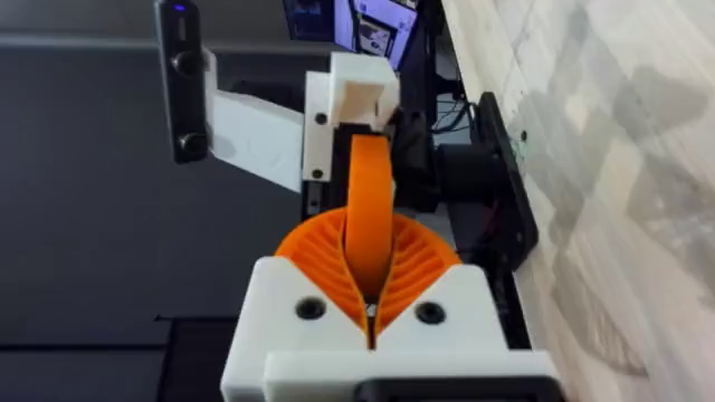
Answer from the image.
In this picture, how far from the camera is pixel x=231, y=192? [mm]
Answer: 3330 mm
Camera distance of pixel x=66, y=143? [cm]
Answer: 347.9 cm
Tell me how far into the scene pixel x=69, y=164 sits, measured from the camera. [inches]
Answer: 132.0 in
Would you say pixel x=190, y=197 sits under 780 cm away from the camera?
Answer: yes
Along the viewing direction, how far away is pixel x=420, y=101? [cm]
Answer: 98.7 cm
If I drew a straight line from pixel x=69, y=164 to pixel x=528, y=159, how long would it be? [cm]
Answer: 392.3 cm
